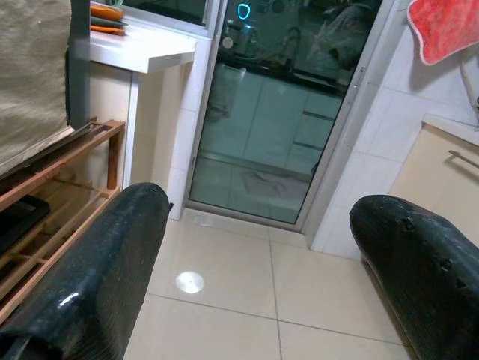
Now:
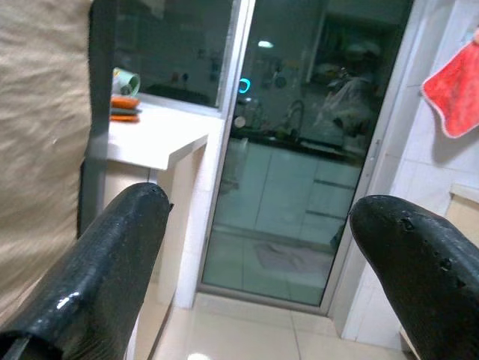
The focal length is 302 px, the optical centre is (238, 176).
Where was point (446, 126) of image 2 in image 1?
[424, 52]
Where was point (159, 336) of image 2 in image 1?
hidden
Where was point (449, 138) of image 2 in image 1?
[425, 65]
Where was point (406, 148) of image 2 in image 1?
[385, 76]
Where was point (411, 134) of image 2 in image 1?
[392, 61]
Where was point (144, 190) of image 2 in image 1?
on the gripper
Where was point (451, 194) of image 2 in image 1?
[423, 123]
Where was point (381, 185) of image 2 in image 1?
[360, 113]
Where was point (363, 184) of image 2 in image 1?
[344, 111]
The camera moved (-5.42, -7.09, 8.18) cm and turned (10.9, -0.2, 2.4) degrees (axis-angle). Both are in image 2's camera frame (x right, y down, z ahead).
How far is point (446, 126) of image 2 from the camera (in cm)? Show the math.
Match in image 1: (424, 52)
Lens distortion: small
Corrected for the turn = (424, 52) rotated by (-10.9, 0.2, -2.4) degrees = (411, 108)
Disparity in x = 411 - 446 = -35 px
Pixels from centre = 411 - 238 = 173 px
Depth = (focal length · move right - pixels from centre · move ahead) / disparity = (302 · (-5.42) - 173 · 8.18) / (-35) = (-1636.84 - 1415.14) / (-35) = -3051.98 / (-35) = 87.2 cm
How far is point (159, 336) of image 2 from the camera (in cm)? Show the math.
Match in image 1: hidden, so can't triangulate
Depth ≈ 103.3 cm
